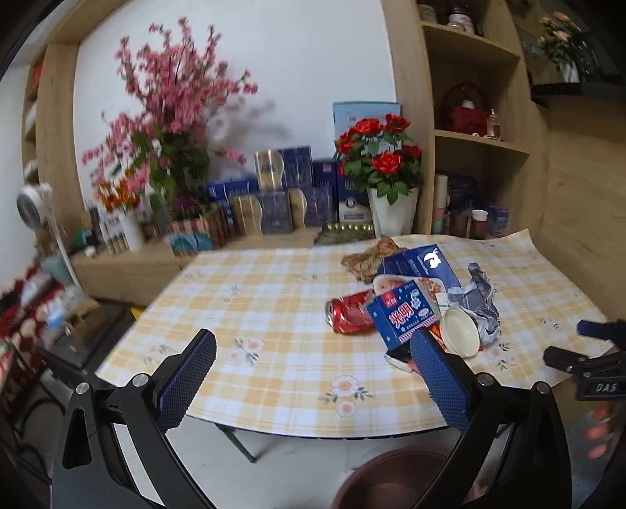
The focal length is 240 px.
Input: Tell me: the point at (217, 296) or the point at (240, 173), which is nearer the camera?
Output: point at (217, 296)
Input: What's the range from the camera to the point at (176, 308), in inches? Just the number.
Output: 19.3
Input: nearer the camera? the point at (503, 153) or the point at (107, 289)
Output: point at (503, 153)
